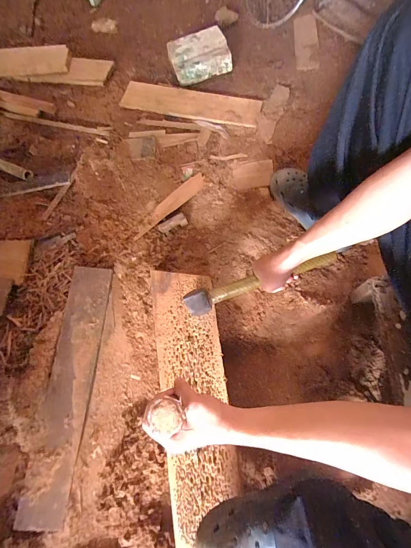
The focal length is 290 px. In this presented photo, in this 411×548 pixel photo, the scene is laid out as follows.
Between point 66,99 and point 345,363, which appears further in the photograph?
point 66,99

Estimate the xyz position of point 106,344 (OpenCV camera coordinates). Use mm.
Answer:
(-210, 150, 649)

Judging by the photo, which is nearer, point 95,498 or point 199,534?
point 199,534

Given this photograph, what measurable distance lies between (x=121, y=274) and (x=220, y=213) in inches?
11.23

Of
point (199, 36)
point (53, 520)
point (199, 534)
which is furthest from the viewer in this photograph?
point (199, 36)

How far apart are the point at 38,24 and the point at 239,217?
1062 millimetres

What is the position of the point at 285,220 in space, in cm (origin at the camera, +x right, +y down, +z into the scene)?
(20.8, -14.1, 73.2)

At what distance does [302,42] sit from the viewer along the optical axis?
892 millimetres

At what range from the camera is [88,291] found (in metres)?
0.681

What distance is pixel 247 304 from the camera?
0.656 m

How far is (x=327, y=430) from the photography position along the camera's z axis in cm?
30.2

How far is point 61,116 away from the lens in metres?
0.921

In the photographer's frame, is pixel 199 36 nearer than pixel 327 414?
No

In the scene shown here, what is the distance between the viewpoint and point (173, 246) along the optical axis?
0.710m

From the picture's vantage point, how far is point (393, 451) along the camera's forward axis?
26.7 centimetres

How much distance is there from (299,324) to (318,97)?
71.9 cm

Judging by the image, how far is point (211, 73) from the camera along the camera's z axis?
0.861 meters

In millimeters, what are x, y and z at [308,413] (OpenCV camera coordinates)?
(119, 159, 331)

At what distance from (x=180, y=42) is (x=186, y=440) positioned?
3.323 ft

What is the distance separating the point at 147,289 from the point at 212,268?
0.158 metres

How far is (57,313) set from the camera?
661 millimetres

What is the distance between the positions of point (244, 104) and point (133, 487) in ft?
3.145

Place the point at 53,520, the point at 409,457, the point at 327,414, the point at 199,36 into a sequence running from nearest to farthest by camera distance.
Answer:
the point at 409,457
the point at 327,414
the point at 53,520
the point at 199,36
